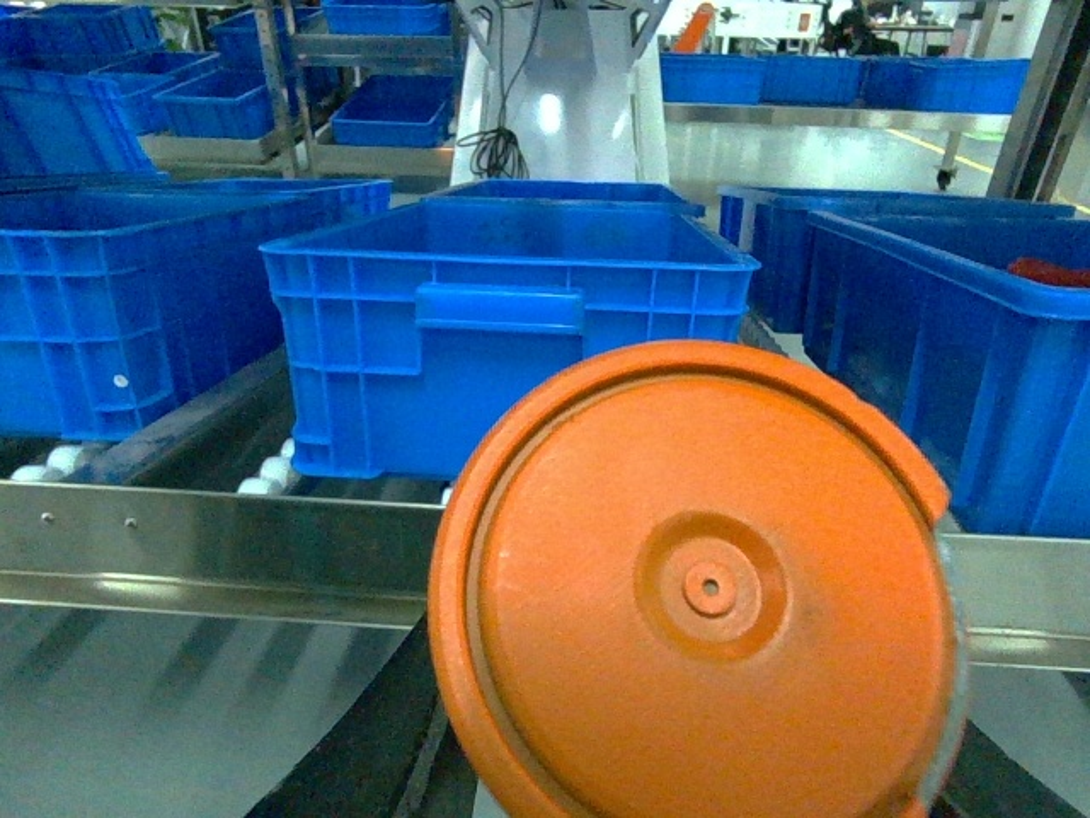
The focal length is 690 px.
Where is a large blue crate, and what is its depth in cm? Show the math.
Pixel: (430, 311)
Endpoints: (290, 361), (744, 292)
Apparent size = sqrt((744 - 290)**2 + (361 - 292)**2) = 459 px
Physical size ~ 30.3 cm
Distance = focal length * physical size / apparent size = 690 * 30.3 / 459 = 45.5 cm
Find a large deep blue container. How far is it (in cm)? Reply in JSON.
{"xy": [762, 220], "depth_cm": 93.3}
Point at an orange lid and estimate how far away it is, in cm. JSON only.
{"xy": [690, 612], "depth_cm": 6.4}
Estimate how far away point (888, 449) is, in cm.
6.5
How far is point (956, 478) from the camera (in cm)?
45.4
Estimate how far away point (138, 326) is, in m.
0.53
